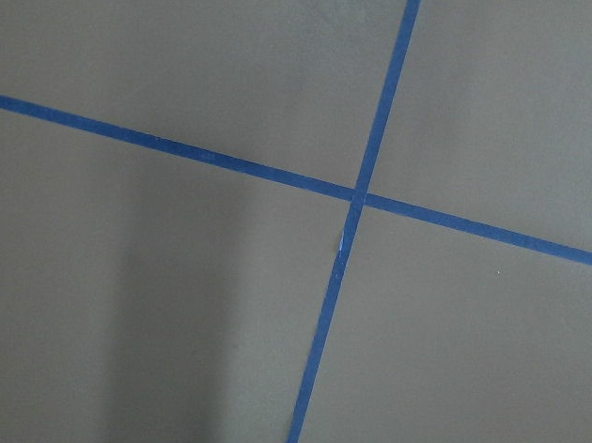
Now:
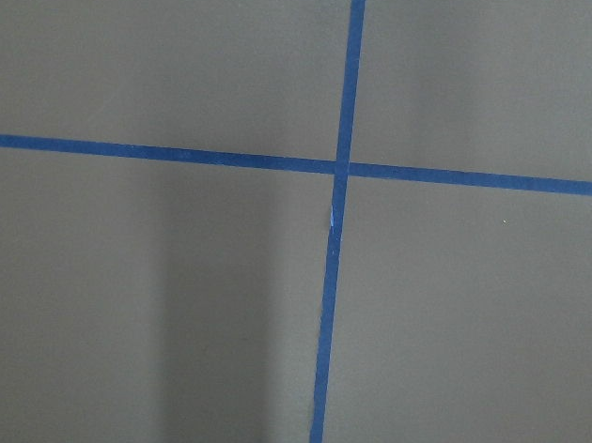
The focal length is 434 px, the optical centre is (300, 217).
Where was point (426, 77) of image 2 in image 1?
[451, 126]
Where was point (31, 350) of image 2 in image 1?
[8, 327]
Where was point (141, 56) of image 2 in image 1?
[181, 50]
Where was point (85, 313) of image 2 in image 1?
[74, 298]
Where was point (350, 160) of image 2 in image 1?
[369, 190]
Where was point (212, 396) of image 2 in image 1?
[192, 400]
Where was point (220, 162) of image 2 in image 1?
[241, 170]
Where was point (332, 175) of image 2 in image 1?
[348, 202]
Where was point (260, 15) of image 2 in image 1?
[307, 35]
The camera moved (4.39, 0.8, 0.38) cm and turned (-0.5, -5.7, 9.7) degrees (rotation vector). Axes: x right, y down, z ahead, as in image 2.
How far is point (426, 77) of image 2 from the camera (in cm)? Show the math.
Match in image 1: (451, 126)
Lens distortion: small
With the camera's turn undone = (451, 126) rotated by (0.5, 5.7, -9.7) degrees = (483, 90)
Shift in x = 483 − 426 = 57 px
Pixels from centre = 483 − 300 = 183 px
Depth = (focal length × move right − pixels from centre × move ahead) ÷ shift = (434 × 4.39 − 183 × 0.38) ÷ 57 = (1905.26 − 69.54) ÷ 57 = 1835.72 ÷ 57 = 32.2 cm
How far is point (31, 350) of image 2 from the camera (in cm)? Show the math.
Match in image 1: (8, 327)
Lens distortion: small
With the camera's turn undone = (8, 327) rotated by (0.5, 5.7, -9.7) degrees = (88, 358)
Shift in x = 88 − 31 = 57 px
Pixels from centre = 88 − 300 = -212 px
Depth = (focal length × move right − pixels from centre × move ahead) ÷ shift = (434 × 4.39 − (-212) × 0.38) ÷ 57 = (1905.26 − (-80.56)) ÷ 57 = 1985.82 ÷ 57 = 34.8 cm
